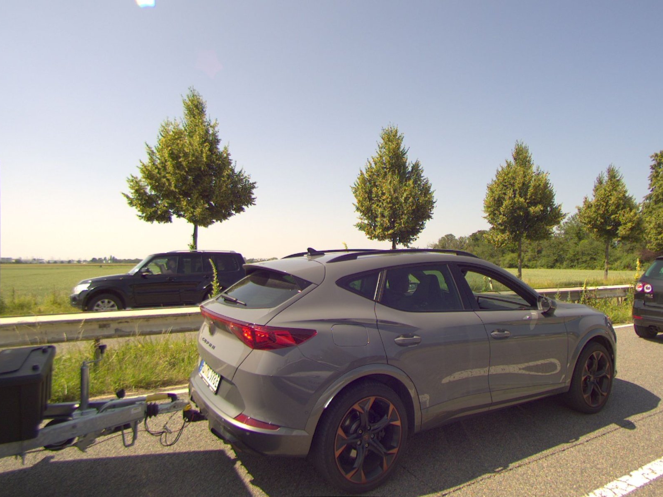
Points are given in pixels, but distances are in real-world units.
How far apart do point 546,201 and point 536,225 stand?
2131 mm

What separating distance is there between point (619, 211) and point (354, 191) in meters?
26.1

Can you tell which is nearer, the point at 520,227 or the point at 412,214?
the point at 412,214

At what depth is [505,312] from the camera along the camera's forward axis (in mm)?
3358

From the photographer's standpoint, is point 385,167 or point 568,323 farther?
point 385,167

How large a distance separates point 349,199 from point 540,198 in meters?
15.5

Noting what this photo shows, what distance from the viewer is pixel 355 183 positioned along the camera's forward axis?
25466mm

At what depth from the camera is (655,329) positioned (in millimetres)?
7901

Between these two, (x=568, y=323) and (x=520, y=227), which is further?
(x=520, y=227)

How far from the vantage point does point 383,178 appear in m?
24.3

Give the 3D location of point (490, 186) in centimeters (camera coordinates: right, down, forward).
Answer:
(1269, -472, 3216)

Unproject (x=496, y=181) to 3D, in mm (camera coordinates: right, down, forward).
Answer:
(13069, -5107, 31948)

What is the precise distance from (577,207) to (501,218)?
12.7 m

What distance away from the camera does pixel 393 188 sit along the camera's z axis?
78.8ft

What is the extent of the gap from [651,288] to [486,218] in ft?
91.1

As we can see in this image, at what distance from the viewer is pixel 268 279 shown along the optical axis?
2.88m

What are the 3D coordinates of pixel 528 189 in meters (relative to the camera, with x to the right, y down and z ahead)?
(14.68, -4.18, 30.02)

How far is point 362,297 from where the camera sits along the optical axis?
281 cm

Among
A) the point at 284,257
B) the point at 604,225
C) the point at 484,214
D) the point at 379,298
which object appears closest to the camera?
the point at 379,298

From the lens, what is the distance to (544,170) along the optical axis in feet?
97.8

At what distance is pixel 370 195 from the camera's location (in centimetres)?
2532

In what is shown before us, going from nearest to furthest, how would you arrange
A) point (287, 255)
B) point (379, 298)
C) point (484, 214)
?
point (379, 298) → point (287, 255) → point (484, 214)

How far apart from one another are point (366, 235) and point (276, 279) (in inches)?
859
